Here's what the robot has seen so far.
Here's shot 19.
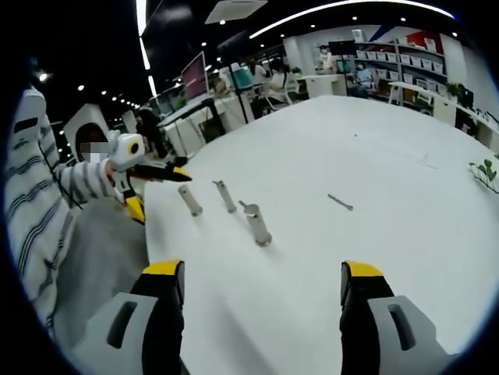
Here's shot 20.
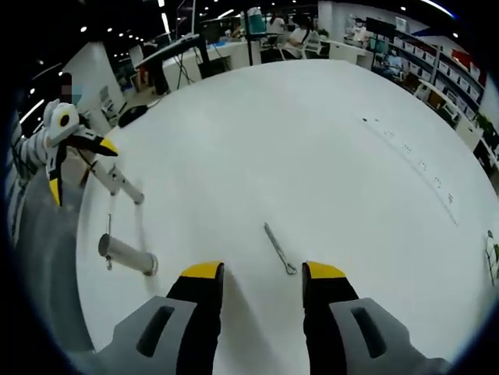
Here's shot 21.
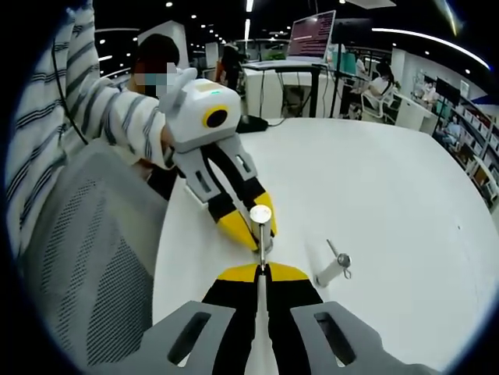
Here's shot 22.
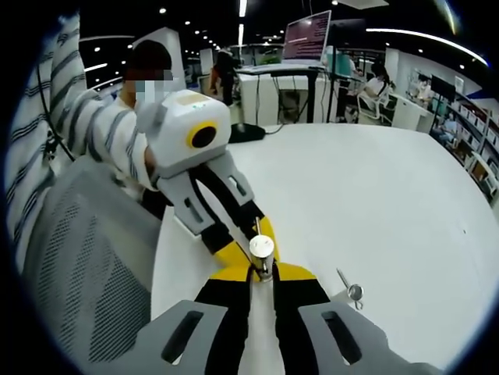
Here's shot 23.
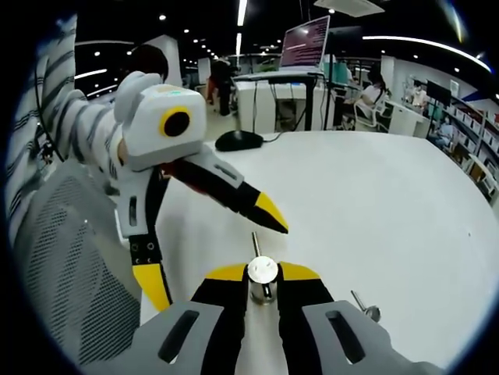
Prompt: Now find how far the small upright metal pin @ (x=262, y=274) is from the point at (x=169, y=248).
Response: The distance is about 14 centimetres.

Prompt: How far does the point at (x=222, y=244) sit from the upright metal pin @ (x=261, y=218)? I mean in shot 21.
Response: That's roughly 8 centimetres.

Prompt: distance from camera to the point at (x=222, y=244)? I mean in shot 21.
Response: Estimated at 19 centimetres.

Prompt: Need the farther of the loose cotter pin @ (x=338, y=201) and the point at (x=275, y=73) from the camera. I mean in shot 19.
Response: Probably the point at (x=275, y=73).

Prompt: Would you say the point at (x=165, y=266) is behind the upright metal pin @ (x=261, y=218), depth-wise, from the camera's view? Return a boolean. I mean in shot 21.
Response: True

